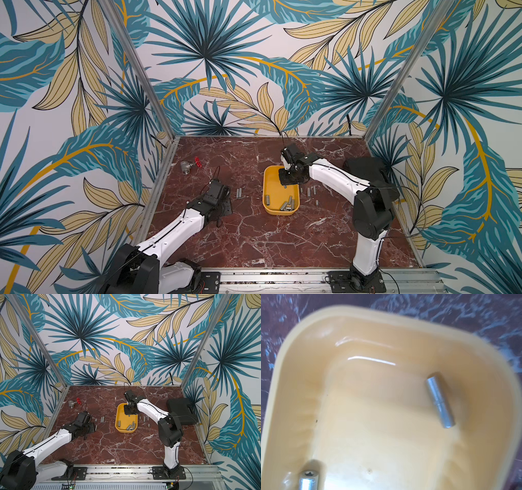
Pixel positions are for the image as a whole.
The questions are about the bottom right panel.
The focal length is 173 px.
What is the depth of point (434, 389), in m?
0.158
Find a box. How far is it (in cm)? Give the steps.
Position in the image: (273, 399)
Edge pixels: (261, 433), (507, 475)
Apparent size = √((507 − 261)² + (475 − 433)²) = 250 px
True size ≈ 16.9 cm
Depth = focal length × true size / apparent size = 173 × 16.9 / 250 = 11.7 cm
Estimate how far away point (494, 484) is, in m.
0.105
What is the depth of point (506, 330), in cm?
15.3
